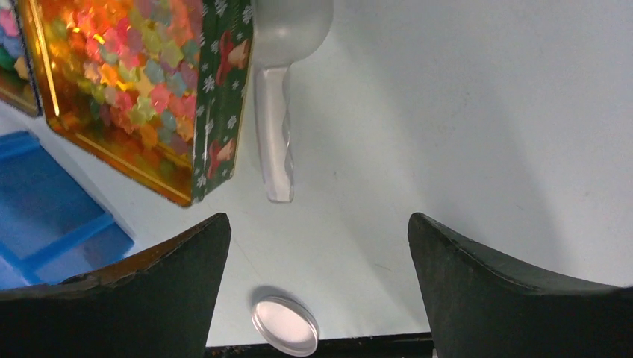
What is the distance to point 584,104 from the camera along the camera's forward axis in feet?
0.561

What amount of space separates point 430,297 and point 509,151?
0.408ft

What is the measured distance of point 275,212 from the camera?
303 millimetres

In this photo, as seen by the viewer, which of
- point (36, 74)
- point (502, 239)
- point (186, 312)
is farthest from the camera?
point (36, 74)

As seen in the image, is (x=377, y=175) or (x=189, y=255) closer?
(x=189, y=255)

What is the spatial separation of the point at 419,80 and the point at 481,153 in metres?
0.061

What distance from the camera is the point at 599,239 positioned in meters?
0.198

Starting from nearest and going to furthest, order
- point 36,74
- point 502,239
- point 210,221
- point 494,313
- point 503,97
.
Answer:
point 494,313
point 210,221
point 503,97
point 502,239
point 36,74

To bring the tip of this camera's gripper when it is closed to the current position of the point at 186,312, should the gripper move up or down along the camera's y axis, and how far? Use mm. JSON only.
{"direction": "down", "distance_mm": 24}

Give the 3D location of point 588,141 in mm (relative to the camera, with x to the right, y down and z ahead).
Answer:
(150, -21, 177)

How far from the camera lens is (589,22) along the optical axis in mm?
156

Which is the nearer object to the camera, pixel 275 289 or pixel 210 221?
pixel 210 221

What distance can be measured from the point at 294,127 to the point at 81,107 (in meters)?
0.221

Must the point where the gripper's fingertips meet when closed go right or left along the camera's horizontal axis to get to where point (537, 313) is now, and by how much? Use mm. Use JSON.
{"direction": "right", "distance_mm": 42}

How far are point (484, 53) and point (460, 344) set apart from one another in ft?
0.511

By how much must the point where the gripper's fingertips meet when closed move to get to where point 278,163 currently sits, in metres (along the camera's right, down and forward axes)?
(-0.032, -0.030, 0.105)

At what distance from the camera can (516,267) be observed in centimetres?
8.1

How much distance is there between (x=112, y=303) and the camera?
2.60 inches

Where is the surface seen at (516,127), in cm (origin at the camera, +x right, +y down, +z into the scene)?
(11.7, -3.1, 18.9)

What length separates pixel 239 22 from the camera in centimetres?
20.4

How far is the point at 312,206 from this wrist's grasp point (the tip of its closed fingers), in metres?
0.131

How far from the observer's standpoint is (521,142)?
0.628 feet

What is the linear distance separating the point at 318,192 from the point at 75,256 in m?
0.317

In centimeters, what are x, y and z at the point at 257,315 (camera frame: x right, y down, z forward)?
(-7.4, 16.4, 38.7)

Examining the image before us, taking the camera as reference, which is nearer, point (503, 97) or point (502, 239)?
point (503, 97)

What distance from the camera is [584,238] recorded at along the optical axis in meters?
0.201

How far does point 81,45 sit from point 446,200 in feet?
1.112
